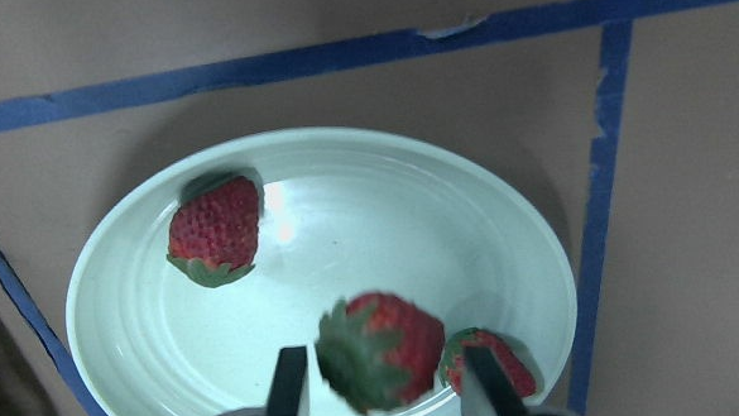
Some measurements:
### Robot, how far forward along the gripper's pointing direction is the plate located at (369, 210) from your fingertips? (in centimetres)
6.6 centimetres

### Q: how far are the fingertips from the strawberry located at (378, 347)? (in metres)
0.019 metres

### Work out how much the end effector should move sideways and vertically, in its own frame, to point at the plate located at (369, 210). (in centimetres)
left 0.4 centimetres, then up 3.5 centimetres

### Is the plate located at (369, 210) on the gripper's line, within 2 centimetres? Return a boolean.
false

